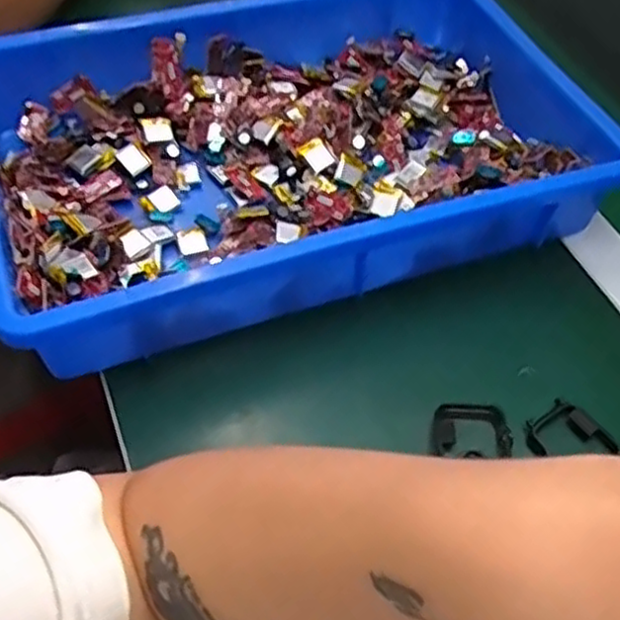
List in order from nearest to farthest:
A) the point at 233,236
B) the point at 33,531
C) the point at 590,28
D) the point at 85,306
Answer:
the point at 33,531
the point at 85,306
the point at 233,236
the point at 590,28

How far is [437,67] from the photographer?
0.542 meters

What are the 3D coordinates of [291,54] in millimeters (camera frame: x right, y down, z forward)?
(-13, -179, 535)

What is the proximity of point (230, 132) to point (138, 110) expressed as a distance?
0.059m

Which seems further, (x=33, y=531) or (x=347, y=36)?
(x=347, y=36)

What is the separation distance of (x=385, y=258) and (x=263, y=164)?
128mm

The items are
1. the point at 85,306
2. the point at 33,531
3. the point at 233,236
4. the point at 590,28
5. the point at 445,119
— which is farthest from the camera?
the point at 590,28

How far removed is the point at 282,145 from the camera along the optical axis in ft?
1.584

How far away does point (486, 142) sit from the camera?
0.472 meters

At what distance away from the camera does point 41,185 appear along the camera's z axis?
45.9 cm

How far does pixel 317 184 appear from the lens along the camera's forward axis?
451 millimetres

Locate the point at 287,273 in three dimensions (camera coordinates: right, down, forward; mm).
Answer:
(-11, -18, 374)

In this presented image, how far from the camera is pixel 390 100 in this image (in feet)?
1.708

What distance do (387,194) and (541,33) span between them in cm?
108.7

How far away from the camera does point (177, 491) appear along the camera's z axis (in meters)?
0.239

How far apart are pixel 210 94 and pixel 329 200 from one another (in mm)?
121

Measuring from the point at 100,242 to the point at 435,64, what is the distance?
0.276 metres

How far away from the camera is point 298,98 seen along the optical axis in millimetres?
507

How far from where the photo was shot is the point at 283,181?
477 millimetres

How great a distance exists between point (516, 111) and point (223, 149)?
0.687ft

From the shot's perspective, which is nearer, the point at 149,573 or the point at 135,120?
the point at 149,573

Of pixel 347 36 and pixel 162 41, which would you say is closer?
pixel 162 41

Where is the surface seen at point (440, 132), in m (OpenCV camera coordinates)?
(0.091, -0.122, 0.515)
